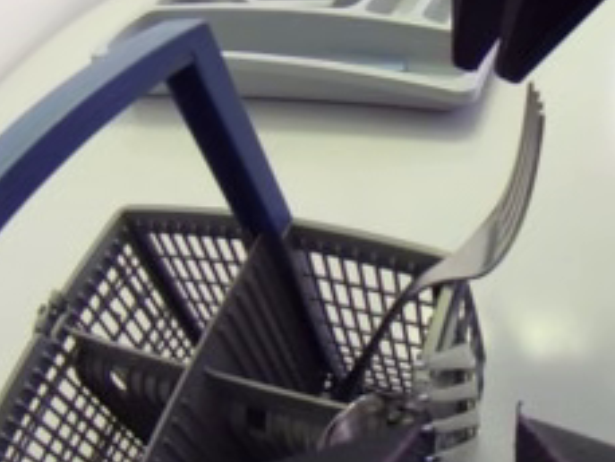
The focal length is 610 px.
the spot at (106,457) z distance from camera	25 centimeters.
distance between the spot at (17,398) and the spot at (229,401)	9 centimeters.
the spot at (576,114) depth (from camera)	42 centimeters.
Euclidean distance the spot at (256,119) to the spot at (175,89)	33 centimeters.
